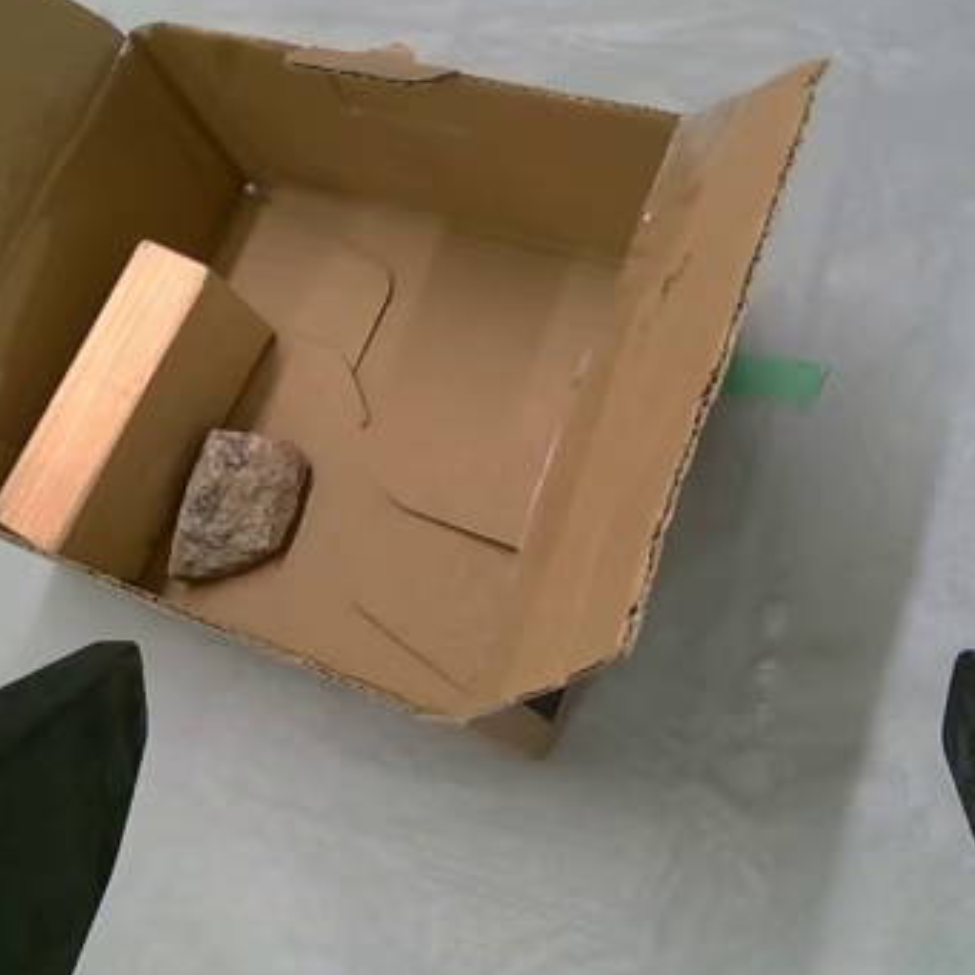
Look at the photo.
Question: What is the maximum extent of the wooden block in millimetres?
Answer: 122 millimetres.

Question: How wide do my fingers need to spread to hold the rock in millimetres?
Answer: 44 millimetres.

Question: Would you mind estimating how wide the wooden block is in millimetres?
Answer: 59 millimetres.

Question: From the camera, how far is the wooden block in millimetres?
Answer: 428 millimetres.

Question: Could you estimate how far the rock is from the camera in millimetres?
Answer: 441 millimetres.

